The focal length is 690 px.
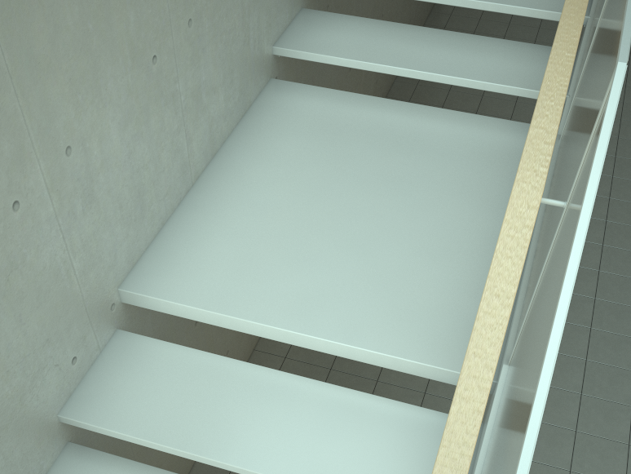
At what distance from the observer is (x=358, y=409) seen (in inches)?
100

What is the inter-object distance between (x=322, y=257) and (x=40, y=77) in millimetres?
1237

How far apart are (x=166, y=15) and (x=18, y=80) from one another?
918 mm

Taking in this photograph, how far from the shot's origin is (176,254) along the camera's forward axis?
118 inches

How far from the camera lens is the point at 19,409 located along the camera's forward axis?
2266mm

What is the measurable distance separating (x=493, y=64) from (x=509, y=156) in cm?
61

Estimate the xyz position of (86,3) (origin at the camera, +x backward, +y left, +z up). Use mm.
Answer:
(-2439, 699, 672)

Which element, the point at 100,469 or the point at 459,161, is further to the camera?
the point at 459,161

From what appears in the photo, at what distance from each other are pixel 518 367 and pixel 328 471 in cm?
75

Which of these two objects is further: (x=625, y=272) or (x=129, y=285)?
(x=625, y=272)

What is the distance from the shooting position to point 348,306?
2768 millimetres

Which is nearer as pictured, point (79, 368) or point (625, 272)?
point (79, 368)

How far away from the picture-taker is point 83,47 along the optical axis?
8.01 feet

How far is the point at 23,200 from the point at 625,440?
3686 mm

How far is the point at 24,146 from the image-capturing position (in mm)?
2196

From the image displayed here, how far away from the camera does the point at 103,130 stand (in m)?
2.60

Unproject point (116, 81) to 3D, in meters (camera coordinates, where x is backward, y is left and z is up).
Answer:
(-2.66, 0.68, 0.50)

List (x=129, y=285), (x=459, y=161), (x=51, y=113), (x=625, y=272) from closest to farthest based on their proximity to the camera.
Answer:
(x=51, y=113), (x=129, y=285), (x=459, y=161), (x=625, y=272)

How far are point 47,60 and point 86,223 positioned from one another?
0.52 metres

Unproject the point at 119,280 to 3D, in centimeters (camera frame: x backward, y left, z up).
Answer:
(-283, 78, -16)

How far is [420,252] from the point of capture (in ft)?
9.97

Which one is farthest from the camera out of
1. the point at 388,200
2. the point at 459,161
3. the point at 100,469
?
the point at 459,161

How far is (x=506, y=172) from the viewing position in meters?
3.51
